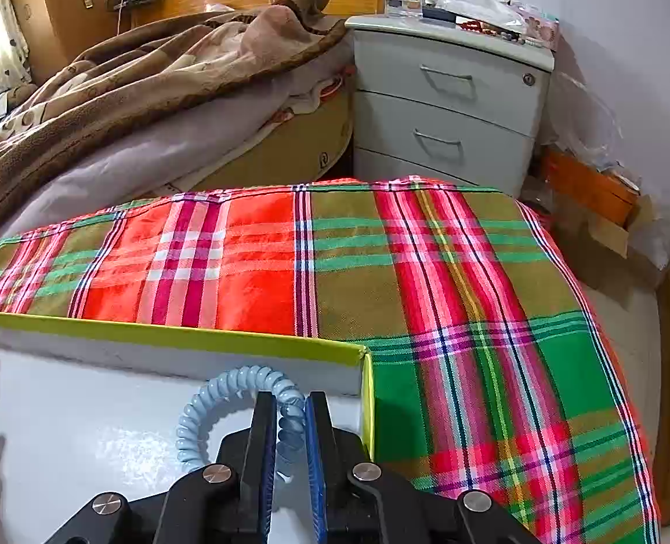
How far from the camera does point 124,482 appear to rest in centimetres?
10.7

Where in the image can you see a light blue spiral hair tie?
[220,389]

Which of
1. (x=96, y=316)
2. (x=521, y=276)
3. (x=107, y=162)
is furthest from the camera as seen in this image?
(x=107, y=162)

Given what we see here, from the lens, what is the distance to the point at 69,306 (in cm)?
16.8

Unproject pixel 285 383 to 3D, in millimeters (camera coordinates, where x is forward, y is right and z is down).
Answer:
(128, -18, 42)

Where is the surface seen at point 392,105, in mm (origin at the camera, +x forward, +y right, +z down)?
(683, 127, -347)

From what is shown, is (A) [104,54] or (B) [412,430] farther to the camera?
(A) [104,54]

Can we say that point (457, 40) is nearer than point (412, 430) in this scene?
No

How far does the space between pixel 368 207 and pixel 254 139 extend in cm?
43.9

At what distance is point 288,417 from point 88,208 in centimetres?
43.4

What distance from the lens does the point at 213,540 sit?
5.2 cm

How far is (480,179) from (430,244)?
1.860 ft

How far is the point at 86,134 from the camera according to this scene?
0.391 m

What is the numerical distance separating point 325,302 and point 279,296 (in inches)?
0.91

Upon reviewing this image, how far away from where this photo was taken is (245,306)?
171mm

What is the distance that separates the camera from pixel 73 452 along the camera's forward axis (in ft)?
0.368

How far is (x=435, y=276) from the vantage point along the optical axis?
0.185 metres

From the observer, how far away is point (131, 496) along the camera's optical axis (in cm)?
10.3
